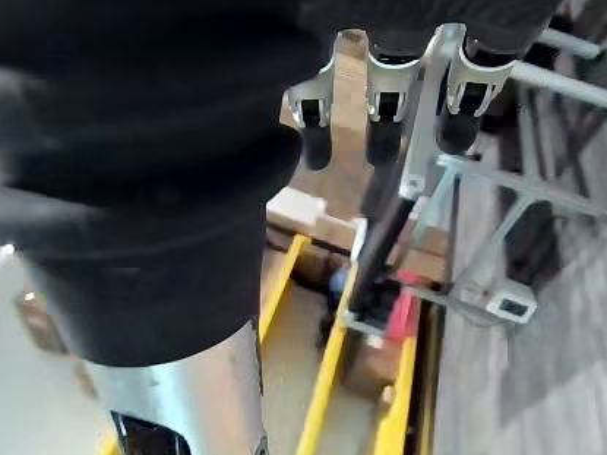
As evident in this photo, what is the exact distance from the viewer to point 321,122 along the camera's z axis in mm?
151

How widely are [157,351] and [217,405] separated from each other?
0.101 ft

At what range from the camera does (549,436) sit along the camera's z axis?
3.943ft

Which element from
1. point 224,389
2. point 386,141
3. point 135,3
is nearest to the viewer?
point 135,3

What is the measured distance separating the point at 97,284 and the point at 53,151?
0.076 feet

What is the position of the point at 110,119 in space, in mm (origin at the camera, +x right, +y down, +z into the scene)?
(-23, -13, 54)

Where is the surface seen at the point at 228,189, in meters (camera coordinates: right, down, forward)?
(-0.011, -0.006, 0.067)

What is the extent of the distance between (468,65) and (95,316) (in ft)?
0.37

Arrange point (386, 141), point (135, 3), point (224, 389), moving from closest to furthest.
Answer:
1. point (135, 3)
2. point (224, 389)
3. point (386, 141)

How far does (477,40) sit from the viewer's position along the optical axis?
0.335 ft

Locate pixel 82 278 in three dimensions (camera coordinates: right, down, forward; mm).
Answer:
(-34, 8, 70)

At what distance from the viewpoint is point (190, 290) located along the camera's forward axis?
0.08 metres

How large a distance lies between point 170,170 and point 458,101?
0.11 metres

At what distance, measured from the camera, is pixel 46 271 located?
72mm

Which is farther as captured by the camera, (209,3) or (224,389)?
(224,389)

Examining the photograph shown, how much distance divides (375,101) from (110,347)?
0.12m

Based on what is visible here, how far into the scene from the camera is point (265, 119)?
0.214ft

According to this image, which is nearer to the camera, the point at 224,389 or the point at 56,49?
the point at 56,49

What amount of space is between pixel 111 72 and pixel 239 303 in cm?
5.2

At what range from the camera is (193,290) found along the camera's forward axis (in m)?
0.08

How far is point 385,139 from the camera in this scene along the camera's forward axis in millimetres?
170

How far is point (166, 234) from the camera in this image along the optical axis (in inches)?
2.58
